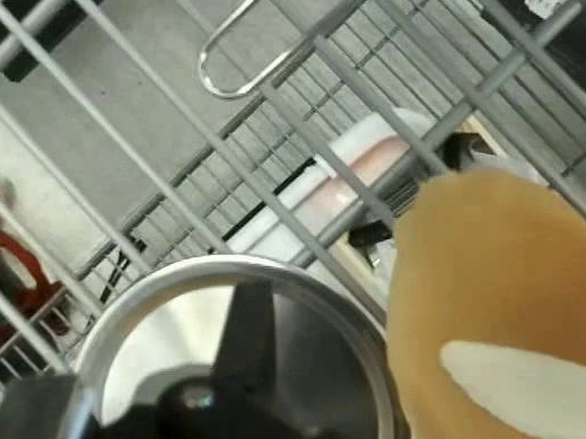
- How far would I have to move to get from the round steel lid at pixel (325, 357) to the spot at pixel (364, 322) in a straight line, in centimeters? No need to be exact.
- 2 cm
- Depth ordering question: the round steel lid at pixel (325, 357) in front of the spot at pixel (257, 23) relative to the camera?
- yep
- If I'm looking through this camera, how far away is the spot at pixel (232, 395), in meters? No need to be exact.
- 0.11 m
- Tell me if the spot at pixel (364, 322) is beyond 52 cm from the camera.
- nope
